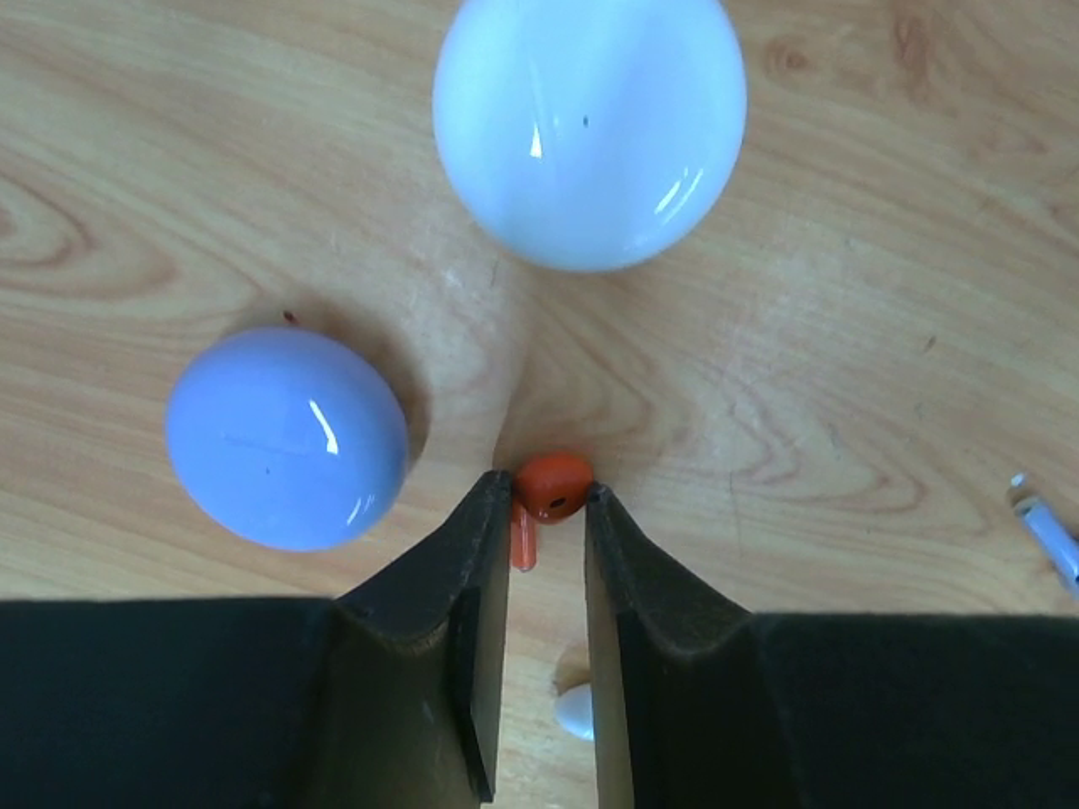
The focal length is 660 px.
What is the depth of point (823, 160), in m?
0.117
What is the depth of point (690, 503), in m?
0.151
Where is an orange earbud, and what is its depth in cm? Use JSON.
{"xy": [552, 484], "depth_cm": 14.2}
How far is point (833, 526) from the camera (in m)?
0.151
